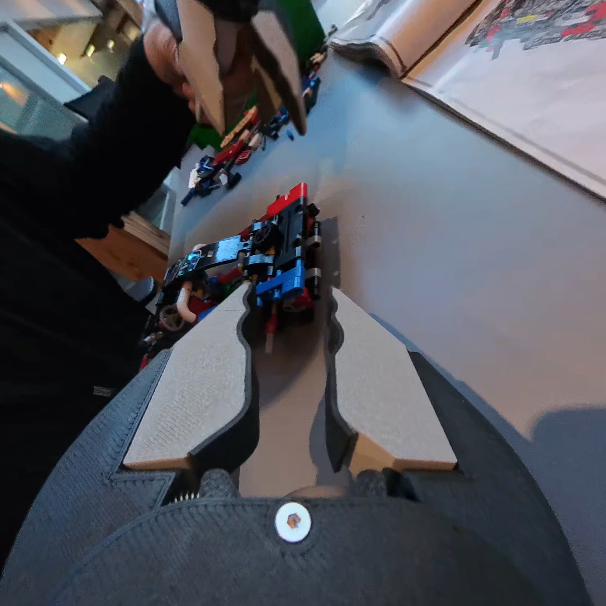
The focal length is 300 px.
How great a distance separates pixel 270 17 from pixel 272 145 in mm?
186

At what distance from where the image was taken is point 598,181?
14.2 cm

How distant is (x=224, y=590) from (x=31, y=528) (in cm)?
3.7

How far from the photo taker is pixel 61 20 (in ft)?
14.027

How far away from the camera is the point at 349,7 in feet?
1.627

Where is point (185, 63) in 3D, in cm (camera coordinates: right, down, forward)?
(-8.3, -16.4, 21.3)

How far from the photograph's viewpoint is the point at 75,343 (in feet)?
1.028

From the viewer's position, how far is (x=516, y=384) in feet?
0.407

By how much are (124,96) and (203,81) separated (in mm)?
193

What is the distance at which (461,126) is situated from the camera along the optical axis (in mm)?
217

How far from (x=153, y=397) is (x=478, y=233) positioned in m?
0.175

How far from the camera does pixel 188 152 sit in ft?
2.700

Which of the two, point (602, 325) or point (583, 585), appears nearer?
point (583, 585)

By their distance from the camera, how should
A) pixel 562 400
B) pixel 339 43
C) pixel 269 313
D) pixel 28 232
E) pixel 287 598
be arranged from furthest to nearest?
pixel 339 43 → pixel 28 232 → pixel 269 313 → pixel 562 400 → pixel 287 598

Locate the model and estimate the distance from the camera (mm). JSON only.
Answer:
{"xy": [275, 252], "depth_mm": 200}

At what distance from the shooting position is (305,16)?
0.482 metres

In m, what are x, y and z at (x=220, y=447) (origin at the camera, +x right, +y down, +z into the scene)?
(-0.019, 0.033, 0.064)

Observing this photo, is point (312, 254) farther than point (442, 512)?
Yes
